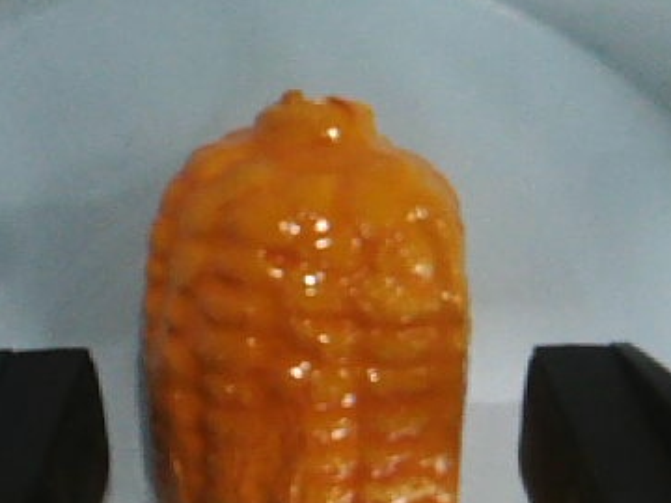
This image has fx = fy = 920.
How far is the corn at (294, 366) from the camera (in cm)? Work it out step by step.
Physical size: about 3.9 cm
Edges: (146, 366), (465, 366)
Size in pixels = 465 - 146 = 319 px
Distance = focal length * physical size / size in pixels = 920 * 3.9 / 319 = 11.2 cm
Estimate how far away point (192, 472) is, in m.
0.109
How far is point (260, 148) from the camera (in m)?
0.112
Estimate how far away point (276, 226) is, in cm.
10.5
